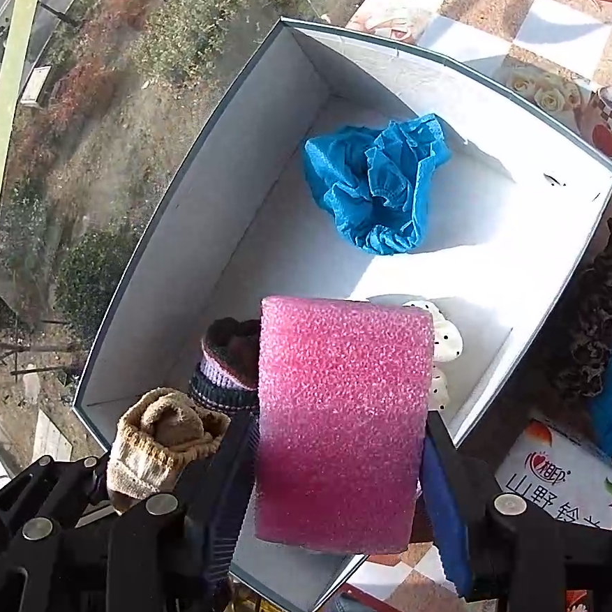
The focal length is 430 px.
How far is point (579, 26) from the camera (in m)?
0.24
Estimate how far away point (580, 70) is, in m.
0.24
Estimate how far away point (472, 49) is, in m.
0.27
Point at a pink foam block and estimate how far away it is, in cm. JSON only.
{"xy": [345, 371], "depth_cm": 10.7}
